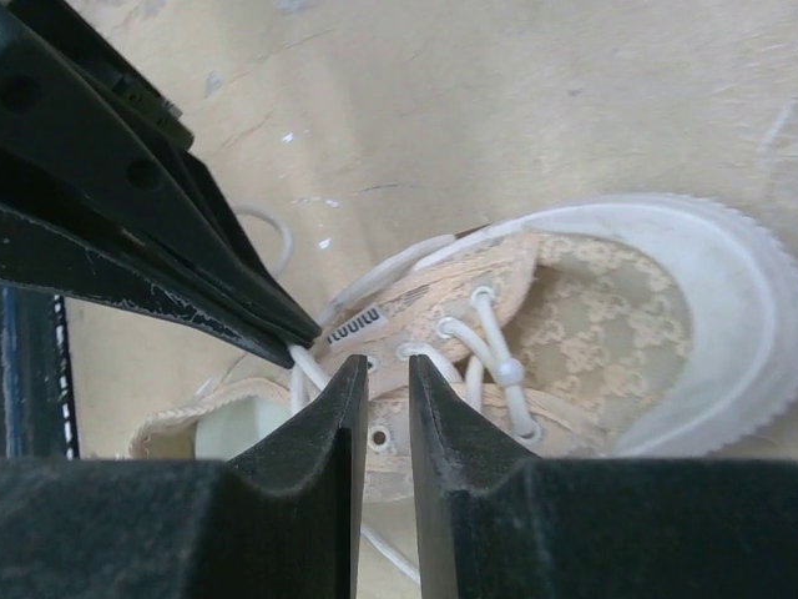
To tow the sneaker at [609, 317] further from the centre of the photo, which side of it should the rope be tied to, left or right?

right

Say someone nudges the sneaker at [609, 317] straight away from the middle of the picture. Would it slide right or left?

right

